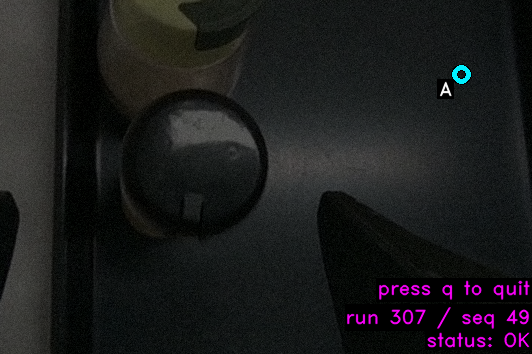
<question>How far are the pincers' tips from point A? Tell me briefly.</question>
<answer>Looks like 206 millimetres.</answer>
